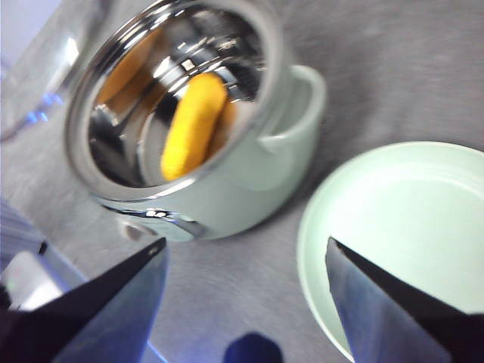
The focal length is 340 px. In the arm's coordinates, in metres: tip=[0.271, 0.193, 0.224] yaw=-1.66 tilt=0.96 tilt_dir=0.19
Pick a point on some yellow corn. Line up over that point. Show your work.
Yellow corn: pixel (193, 124)
Going straight down, the gripper lands at: (327, 318)
Offset right in the image ≈ -0.107 m
Offset up in the image ≈ 0.182 m
Image right, in the arm's axes = (cos(yaw), sin(yaw)) = (cos(-1.66), sin(-1.66)) = (-0.089, -0.996)
Image up, in the arm's axes = (-sin(yaw), cos(yaw)) = (0.996, -0.089)
Move = offset right × image right + offset up × image up = -0.107 × (-0.089, -0.996) + 0.182 × (0.996, -0.089) = (0.191, 0.090) m
Target = tip + move = (0.271, 0.193) + (0.191, 0.090) = (0.462, 0.283) m
Length of the move = √(0.191² + 0.090²) = 0.211 m
Lined up before the move (within 0.02 m)? 0.211 ≥ 0.02, so no
